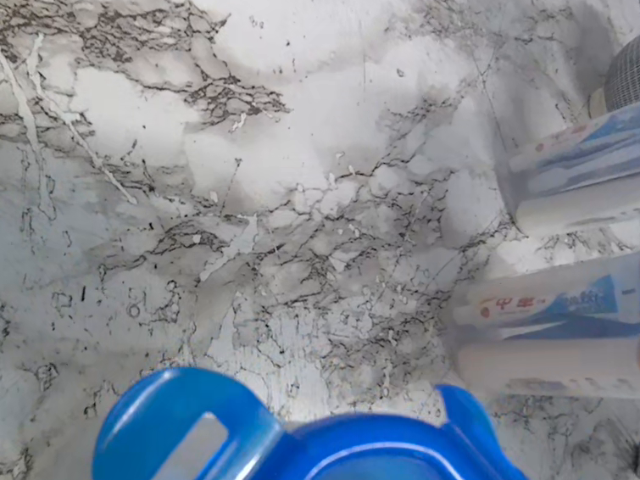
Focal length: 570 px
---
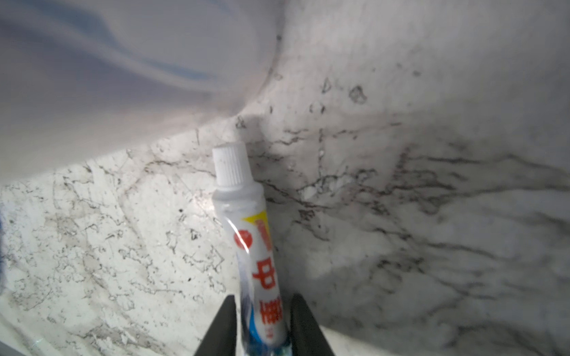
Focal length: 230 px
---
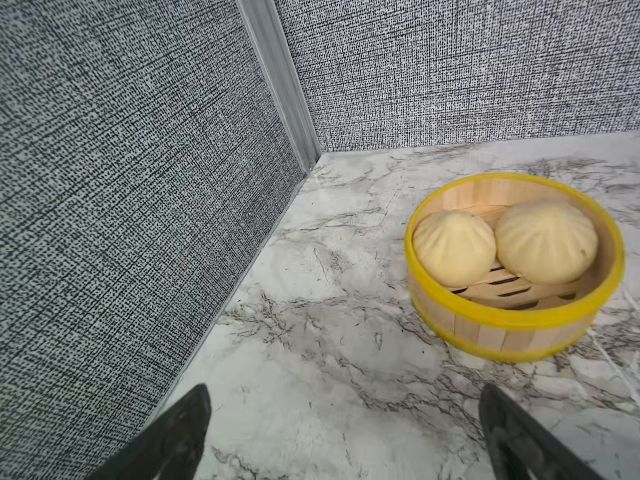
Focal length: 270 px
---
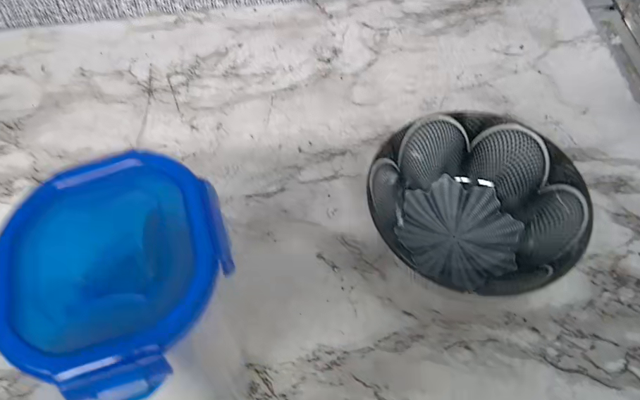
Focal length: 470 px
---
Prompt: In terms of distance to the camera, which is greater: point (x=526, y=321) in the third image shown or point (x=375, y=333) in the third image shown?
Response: Point (x=375, y=333) in the third image shown, by depth.

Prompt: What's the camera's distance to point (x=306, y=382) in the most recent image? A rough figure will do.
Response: I'd estimate 277 mm.

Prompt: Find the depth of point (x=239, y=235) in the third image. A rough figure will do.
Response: Looks like 461 mm.

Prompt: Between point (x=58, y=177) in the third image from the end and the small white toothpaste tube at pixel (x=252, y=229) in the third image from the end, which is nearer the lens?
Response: The small white toothpaste tube at pixel (x=252, y=229) in the third image from the end, it seems.

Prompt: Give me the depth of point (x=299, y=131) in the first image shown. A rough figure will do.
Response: It's 319 mm away.

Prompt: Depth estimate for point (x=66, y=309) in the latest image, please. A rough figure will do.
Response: Point (x=66, y=309) in the latest image sits about 157 mm away.

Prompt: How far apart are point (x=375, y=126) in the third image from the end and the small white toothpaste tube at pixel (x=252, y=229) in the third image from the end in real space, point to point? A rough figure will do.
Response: Close to 48 mm.

